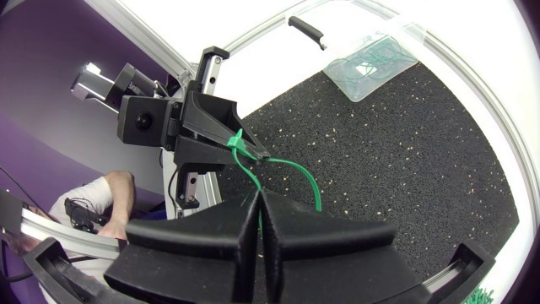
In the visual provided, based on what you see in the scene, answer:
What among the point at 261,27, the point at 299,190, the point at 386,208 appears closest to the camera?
the point at 386,208

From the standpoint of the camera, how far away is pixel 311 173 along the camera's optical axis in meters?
0.354

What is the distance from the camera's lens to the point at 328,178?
13.13 inches

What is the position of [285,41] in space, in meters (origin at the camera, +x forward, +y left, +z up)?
(0.582, -0.080, 0.340)

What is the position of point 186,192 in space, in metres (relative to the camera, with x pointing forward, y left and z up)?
(0.179, 0.076, -0.050)

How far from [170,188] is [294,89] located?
1.538ft

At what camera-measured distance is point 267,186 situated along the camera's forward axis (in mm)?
386

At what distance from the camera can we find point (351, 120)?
0.357 meters

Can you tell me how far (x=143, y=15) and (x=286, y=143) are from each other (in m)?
0.661

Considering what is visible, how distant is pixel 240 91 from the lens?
22.43 inches

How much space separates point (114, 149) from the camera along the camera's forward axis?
1239 mm

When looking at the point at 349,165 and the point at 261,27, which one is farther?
the point at 261,27

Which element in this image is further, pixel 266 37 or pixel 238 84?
pixel 266 37

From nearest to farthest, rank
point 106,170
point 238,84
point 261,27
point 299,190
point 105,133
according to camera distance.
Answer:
point 299,190, point 238,84, point 261,27, point 106,170, point 105,133

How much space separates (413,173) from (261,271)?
33.4 cm

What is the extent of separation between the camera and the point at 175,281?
28mm

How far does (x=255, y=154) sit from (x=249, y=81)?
0.498 meters

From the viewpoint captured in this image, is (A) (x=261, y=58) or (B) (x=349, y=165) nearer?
(B) (x=349, y=165)

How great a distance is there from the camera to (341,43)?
0.221 m

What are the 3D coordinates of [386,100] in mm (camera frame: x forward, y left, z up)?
(332, -260, 86)

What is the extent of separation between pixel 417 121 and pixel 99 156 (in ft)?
5.700

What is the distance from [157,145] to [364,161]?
1.064ft

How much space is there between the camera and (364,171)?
0.306m
